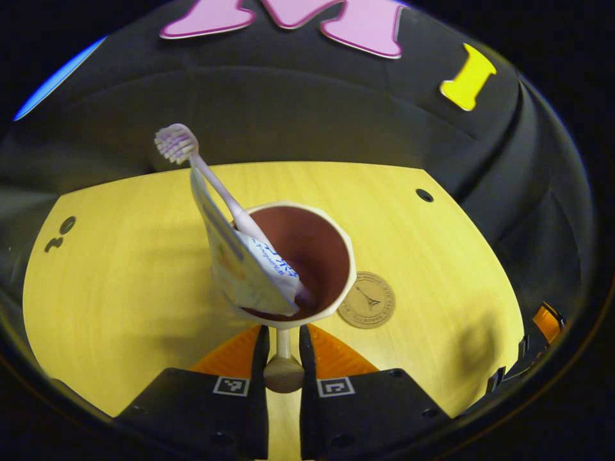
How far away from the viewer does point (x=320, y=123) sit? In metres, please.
The camera is 0.317 metres from point (x=320, y=123).

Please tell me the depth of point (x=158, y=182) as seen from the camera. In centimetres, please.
Point (x=158, y=182) sits about 32.2 centimetres away.

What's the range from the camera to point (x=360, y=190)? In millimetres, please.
It's 414 millimetres away.

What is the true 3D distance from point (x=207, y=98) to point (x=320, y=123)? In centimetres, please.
I get 19.5 centimetres.

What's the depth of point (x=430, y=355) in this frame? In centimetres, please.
It's about 20.9 centimetres away.

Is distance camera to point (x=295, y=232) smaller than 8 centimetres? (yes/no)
No.

